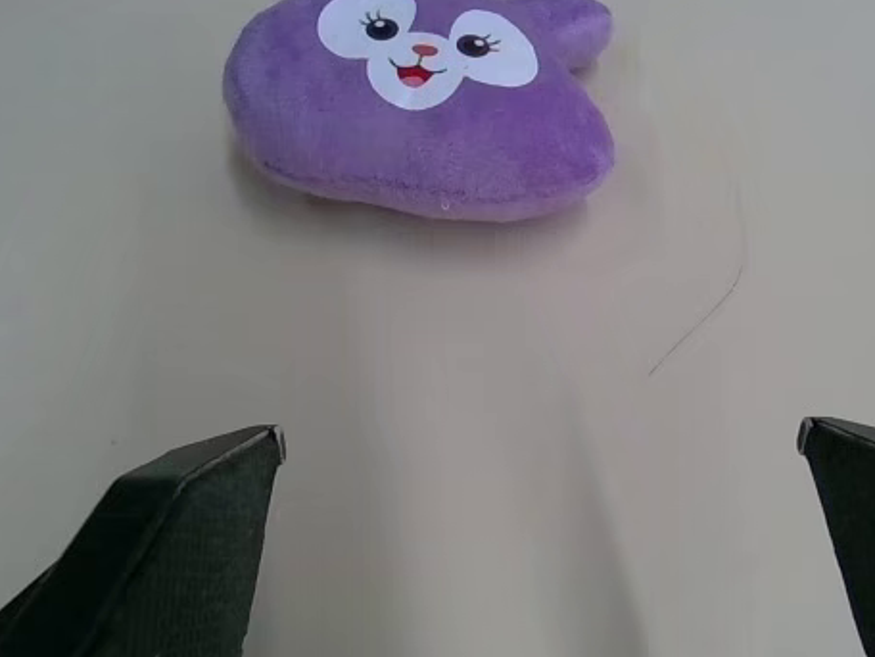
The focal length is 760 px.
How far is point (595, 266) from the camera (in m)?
0.217
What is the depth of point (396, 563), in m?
0.168
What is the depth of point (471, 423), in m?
0.188
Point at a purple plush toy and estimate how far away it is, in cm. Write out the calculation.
Pixel: (400, 89)
Opposite edges: (232, 51), (604, 120)
Size in pixels = sqrt((604 - 232)^2 + (120 - 51)^2) = 378 px
Actual size ≈ 9.8 cm
Distance = focal length * actual size / size in pixels = 760 * 9.8 / 378 = 19.7 cm
